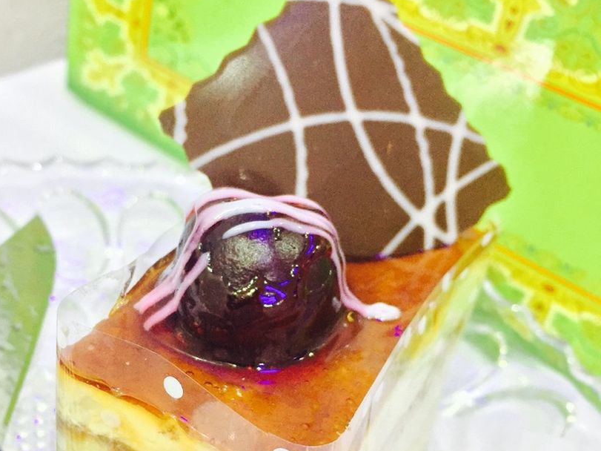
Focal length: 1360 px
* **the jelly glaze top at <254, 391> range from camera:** 0.19 m
